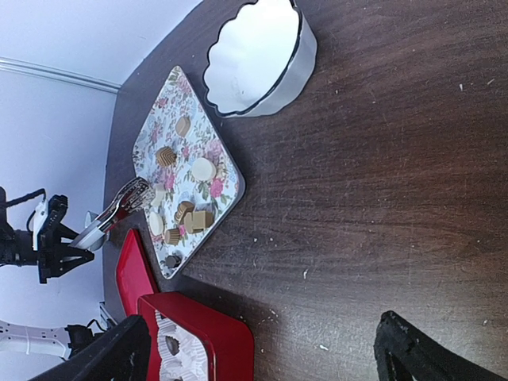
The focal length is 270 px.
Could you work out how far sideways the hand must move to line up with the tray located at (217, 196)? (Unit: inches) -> left: 2.0 inches
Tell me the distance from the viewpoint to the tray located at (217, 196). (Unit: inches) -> 12.4 inches
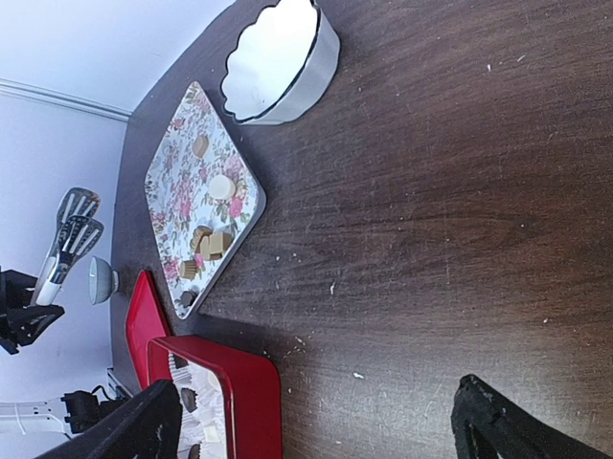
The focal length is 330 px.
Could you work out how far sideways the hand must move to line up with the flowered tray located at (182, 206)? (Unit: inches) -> left: 7.2 inches
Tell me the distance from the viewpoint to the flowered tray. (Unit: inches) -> 16.9 inches
